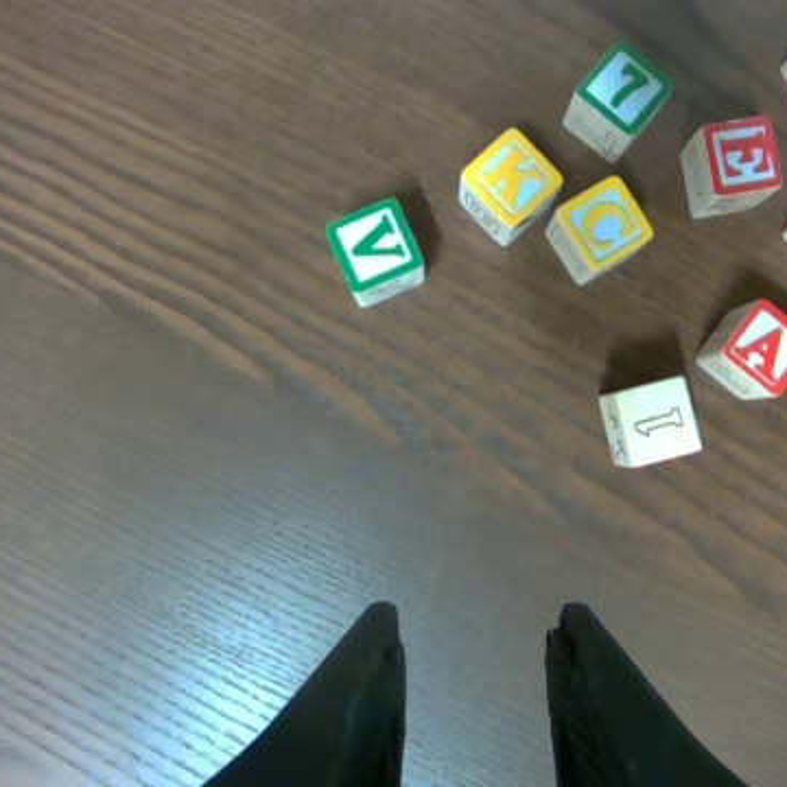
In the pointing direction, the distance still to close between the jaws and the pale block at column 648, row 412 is seventeen centimetres.
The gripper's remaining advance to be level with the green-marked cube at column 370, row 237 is twenty centimetres.
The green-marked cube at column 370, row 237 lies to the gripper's left.
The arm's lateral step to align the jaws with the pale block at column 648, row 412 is seven centimetres right.
